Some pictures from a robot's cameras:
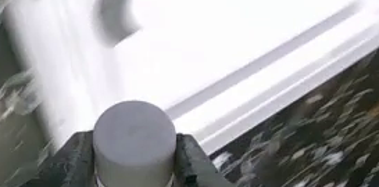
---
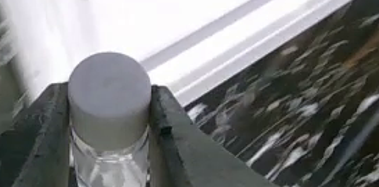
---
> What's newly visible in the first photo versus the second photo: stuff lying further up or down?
Up.
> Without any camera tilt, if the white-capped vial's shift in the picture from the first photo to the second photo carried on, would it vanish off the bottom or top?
Top.
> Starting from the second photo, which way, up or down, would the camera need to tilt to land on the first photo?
Up.
